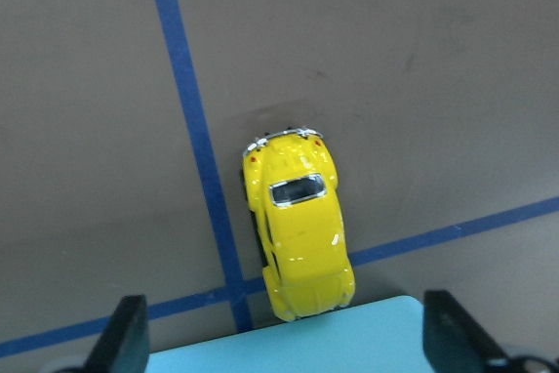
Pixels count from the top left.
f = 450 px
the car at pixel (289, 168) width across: 4.4 centimeters
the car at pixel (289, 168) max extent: 9.8 centimeters
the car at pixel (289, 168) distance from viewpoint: 21.8 centimeters
